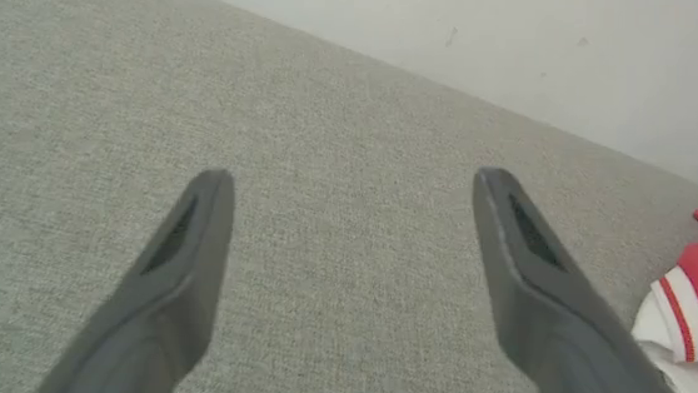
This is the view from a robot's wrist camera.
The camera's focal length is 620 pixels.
closest between point x=253, y=289 and point x=644, y=177 = point x=253, y=289
closest between point x=168, y=287 and point x=285, y=220 = point x=168, y=287
closest between point x=484, y=60 and point x=55, y=51 = point x=55, y=51
point x=637, y=26 depth from viewpoint = 58cm
range point x=55, y=51 to point x=484, y=60 = 42cm
estimated 3D distance, point x=168, y=287 to point x=285, y=220 = 18cm
